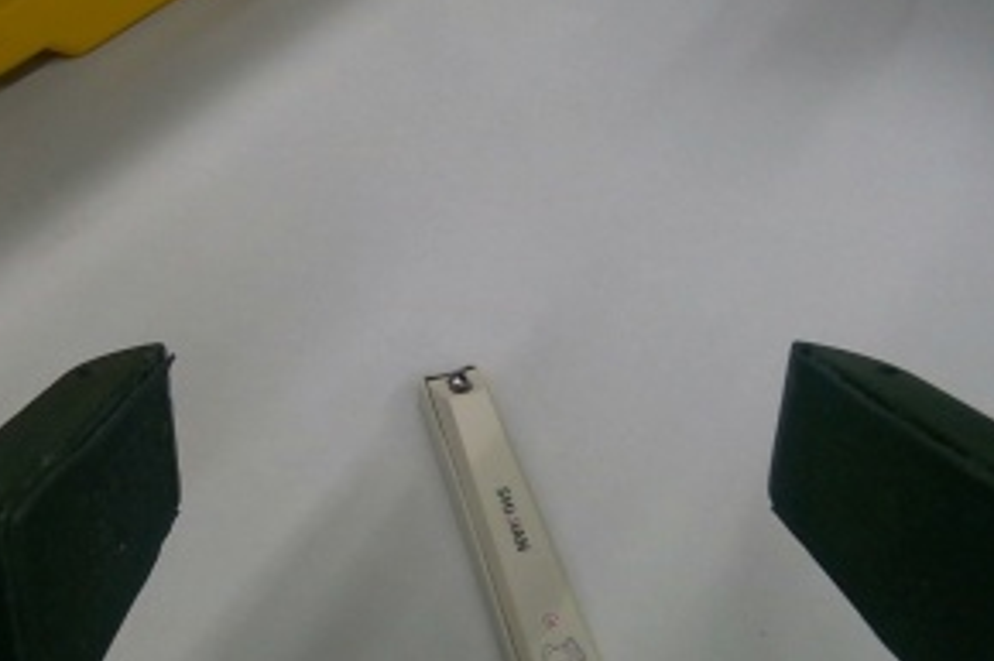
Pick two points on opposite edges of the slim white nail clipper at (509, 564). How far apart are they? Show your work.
Real size: about 1.4 cm
Edges: (479, 575), (557, 549)
Apparent size = sqrt((557 - 479)^2 + (575 - 549)^2) = 82 px
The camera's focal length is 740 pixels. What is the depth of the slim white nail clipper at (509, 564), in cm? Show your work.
Distance from the camera = focal length * real size / apparent size = 740 * 1.4 / 82 = 12.6 cm
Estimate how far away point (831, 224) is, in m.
0.184
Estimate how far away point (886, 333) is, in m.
0.167
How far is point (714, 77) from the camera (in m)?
0.214
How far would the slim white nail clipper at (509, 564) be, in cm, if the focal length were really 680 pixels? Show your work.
Distance from the camera = focal length * real size / apparent size = 680 * 1.4 / 82 = 11.6 cm
